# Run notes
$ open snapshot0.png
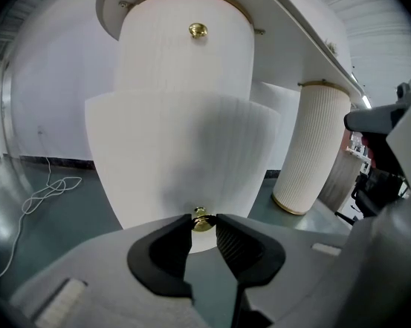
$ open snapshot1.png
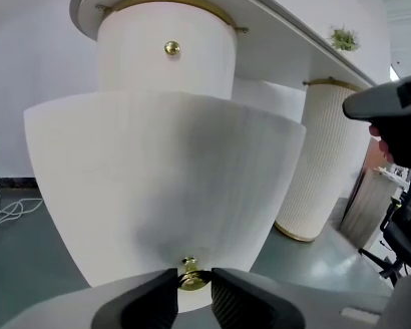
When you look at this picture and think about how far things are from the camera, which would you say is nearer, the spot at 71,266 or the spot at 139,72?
spot at 139,72
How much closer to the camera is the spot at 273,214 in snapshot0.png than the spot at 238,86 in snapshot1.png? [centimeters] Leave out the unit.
25.6
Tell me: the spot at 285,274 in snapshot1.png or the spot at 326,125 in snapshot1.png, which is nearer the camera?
spot at 285,274 in snapshot1.png
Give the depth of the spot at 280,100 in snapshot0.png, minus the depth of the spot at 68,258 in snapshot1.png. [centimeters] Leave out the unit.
30.7
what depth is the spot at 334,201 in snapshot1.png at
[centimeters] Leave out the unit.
59.3
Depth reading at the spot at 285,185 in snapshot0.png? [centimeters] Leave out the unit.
58.9
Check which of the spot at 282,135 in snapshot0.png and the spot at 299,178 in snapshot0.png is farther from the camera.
spot at 282,135 in snapshot0.png
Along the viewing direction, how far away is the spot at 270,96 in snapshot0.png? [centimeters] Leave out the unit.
66.0
